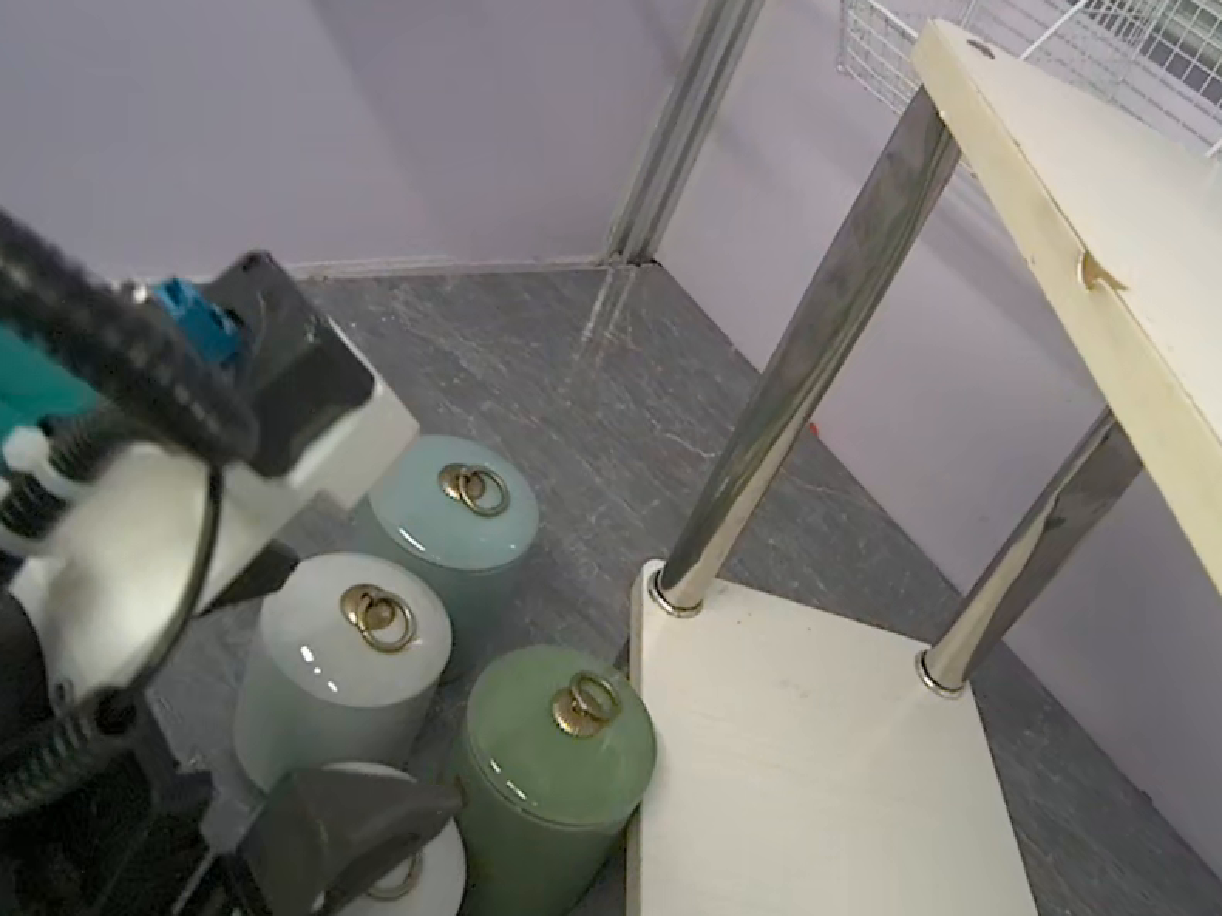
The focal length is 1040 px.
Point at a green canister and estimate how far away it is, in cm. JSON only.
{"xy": [553, 749], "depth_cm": 40.3}
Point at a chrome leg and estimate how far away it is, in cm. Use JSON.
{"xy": [1099, 471], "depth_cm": 50.1}
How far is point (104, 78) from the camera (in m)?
0.583
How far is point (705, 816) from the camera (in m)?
0.447
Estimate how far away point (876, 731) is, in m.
0.530
